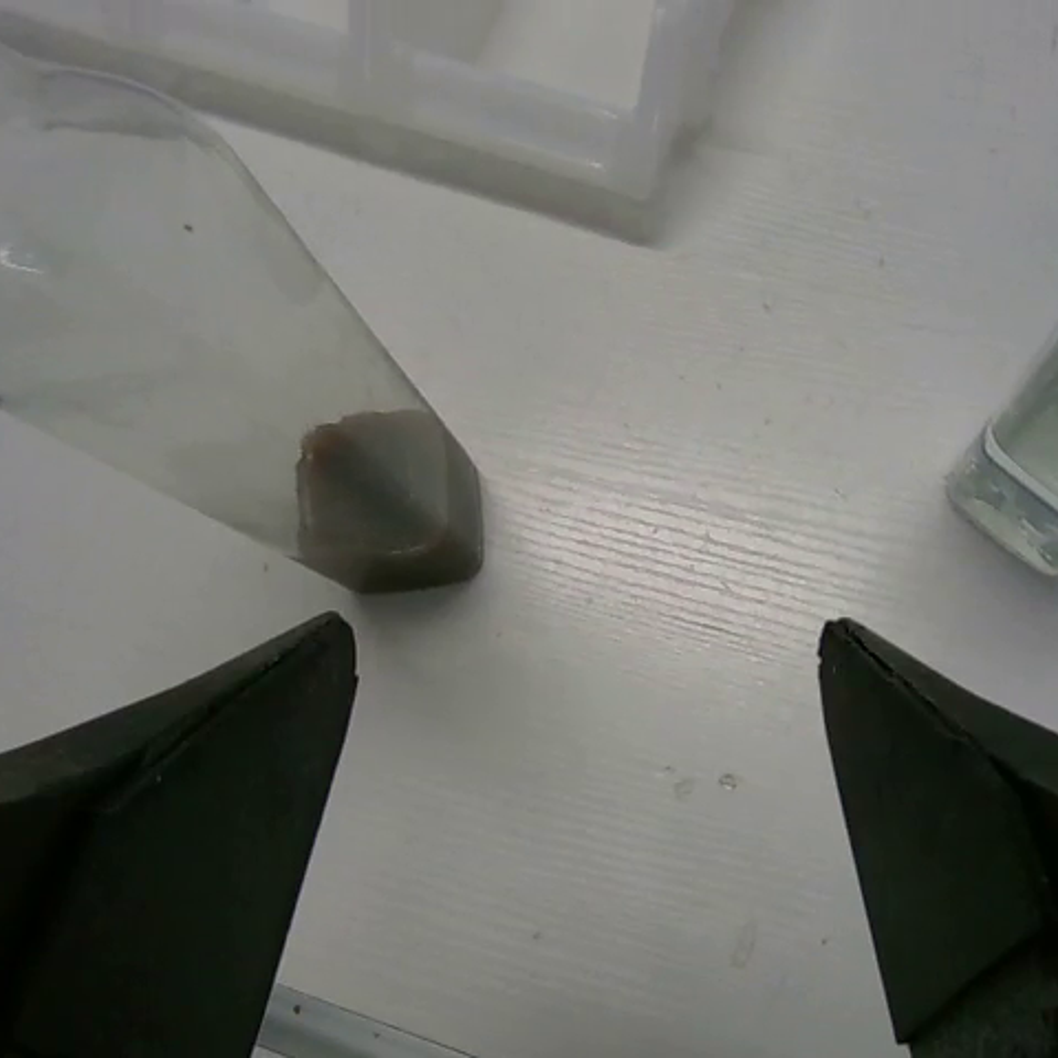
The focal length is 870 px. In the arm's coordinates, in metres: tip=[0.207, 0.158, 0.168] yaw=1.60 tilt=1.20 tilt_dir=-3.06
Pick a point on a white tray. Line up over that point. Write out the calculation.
White tray: at (389, 82)
Where the gripper would land: (659, 726)
Error right in the image: about -0.103 m
Error up in the image: about 0.248 m
Image right, in the arm's axes = (cos(yaw), sin(yaw)) = (cos(1.60), sin(1.60)) = (-0.029, 1.000)
Image up, in the arm's axes = (-sin(yaw), cos(yaw)) = (-1.000, -0.029)
Move = error right * image right + error up * image up = -0.103 * (-0.029, 1.000) + 0.248 * (-1.000, -0.029) = (-0.245, -0.110) m
Goal = tip + move = (0.207, 0.158) + (-0.245, -0.110) = (-0.038, 0.048) m
Distance to move = sqrt((-0.245)^2 + (-0.110)^2) = 0.269 m
Already lined up (within 0.02 m)? 0.269 >= 0.02, so no
